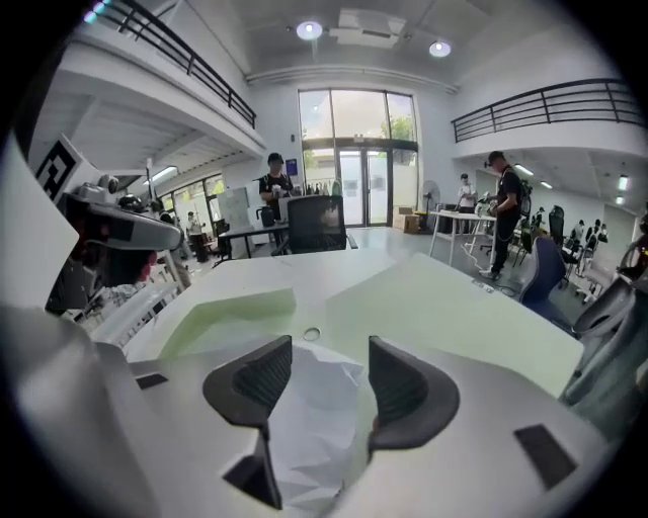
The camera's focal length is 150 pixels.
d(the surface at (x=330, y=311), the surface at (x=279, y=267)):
0.30 meters
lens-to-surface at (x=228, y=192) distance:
3.93 meters
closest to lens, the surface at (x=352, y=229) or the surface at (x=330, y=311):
the surface at (x=330, y=311)
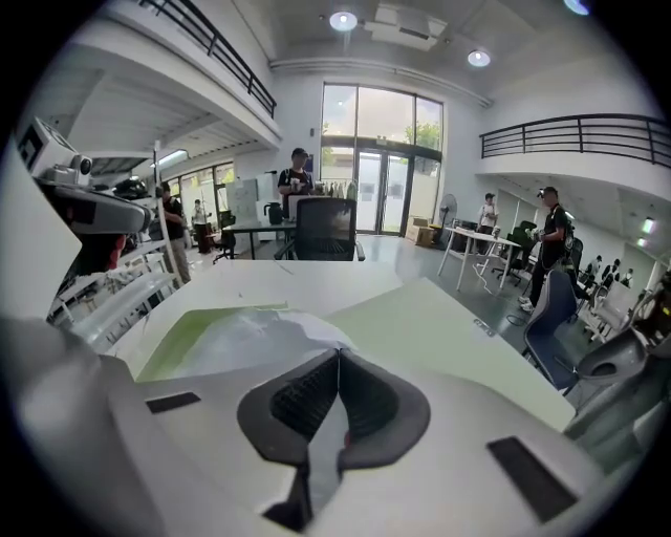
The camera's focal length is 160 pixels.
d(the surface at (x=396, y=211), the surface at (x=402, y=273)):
3.12 meters
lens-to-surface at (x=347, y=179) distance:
4.41 meters
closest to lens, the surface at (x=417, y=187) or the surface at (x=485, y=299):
the surface at (x=485, y=299)
